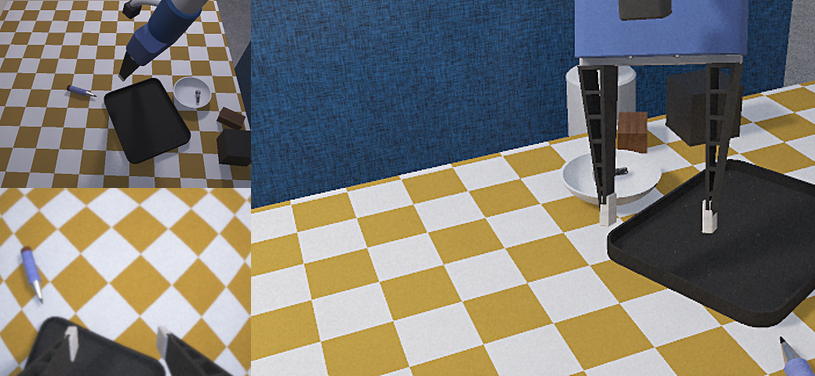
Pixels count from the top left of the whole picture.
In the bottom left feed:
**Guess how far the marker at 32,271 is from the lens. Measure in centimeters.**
22.1 centimeters.

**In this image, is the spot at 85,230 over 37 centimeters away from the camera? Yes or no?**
No.

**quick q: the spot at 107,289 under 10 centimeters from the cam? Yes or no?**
No.

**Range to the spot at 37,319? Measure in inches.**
8.8 inches.

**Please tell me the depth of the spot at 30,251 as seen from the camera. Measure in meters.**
0.233 meters.

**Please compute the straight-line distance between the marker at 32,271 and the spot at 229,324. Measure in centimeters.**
27.3 centimeters.

